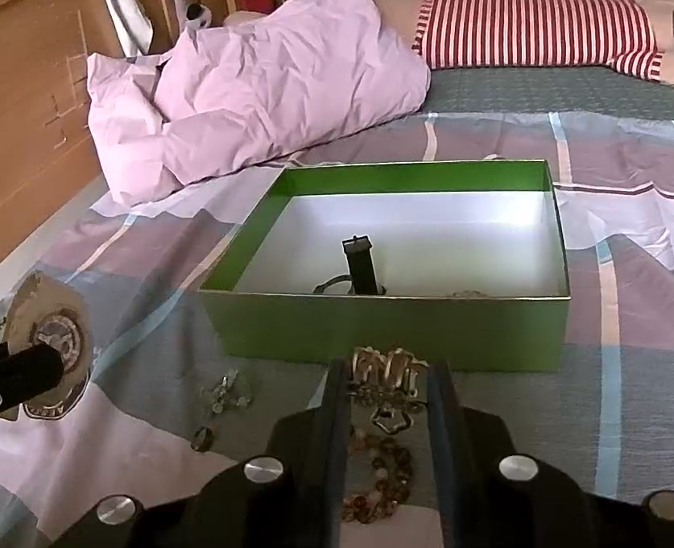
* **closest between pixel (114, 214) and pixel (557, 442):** Pixel (557, 442)
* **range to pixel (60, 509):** 29.9cm
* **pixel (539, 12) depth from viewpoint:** 87.6cm
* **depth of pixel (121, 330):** 44.0cm
